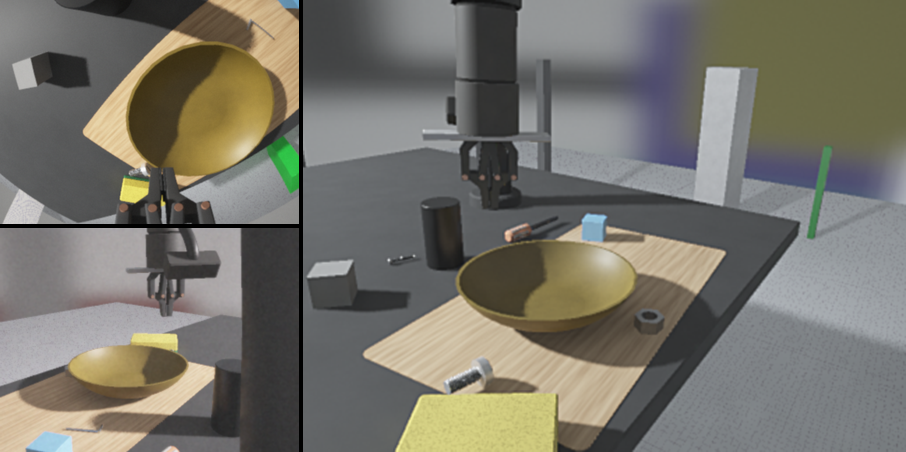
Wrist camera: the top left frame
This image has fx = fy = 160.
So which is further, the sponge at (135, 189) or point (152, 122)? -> The sponge at (135, 189) is more distant.
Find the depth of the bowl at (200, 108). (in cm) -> It's 19.7cm away.
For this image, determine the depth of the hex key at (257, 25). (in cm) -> Around 13.7cm.
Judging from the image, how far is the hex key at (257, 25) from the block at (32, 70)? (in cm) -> Close to 26.8cm.
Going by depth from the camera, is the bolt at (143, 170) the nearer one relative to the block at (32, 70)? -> No.
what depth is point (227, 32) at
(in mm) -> I'd estimate 150mm.
